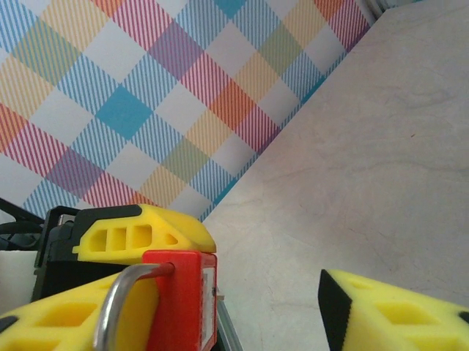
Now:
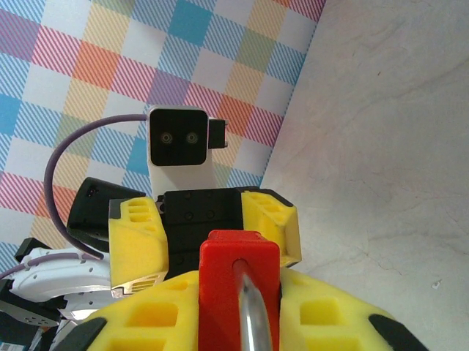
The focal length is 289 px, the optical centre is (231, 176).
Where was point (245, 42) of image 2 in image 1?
[274, 36]
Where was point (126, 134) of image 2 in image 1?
[110, 77]
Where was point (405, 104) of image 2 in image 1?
[437, 181]
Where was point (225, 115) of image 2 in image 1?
[224, 103]
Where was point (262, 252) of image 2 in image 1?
moved
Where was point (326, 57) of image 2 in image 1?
[351, 90]
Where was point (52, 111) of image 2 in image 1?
[25, 8]
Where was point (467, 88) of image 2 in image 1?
out of view
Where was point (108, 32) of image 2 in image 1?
out of view
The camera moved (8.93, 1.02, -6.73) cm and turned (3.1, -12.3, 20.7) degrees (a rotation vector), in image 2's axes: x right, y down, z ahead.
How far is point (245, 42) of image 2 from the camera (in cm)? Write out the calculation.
In image 1: (274, 36)
Lens distortion: small
With the camera's turn undone = (274, 36) rotated by (-3.1, 12.3, -20.7) degrees = (285, 33)
Parallax in x = 285 − 245 = 40 px
Pixels from centre = 285 − 231 = 54 px
Depth = (focal length × move right − pixels from centre × move ahead) / parallax = (289 × 8.93 − 54 × (-6.73)) / 40 = (2580.77 − (-363.42)) / 40 = 2944.19 / 40 = 73.6 cm
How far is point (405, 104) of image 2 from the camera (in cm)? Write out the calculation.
In image 1: (437, 181)
Lens distortion: small
With the camera's turn undone = (437, 181) rotated by (-3.1, 12.3, -20.7) degrees = (535, 98)
Parallax in x = 535 − 405 = 130 px
Pixels from centre = 535 − 231 = 304 px
Depth = (focal length × move right − pixels from centre × move ahead) / parallax = (289 × 8.93 − 304 × (-6.73)) / 130 = (2580.77 − (-2045.92)) / 130 = 4626.69 / 130 = 35.6 cm
